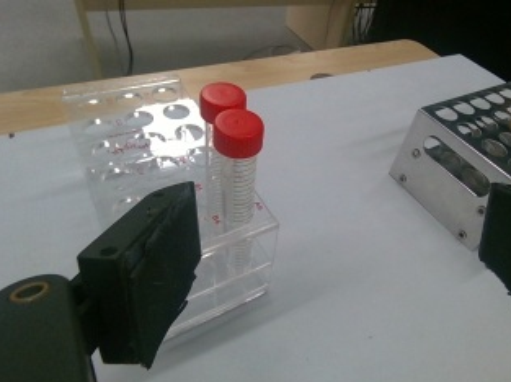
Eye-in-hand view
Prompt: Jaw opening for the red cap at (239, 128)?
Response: 0.019 m.

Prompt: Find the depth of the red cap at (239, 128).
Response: 0.143 m.

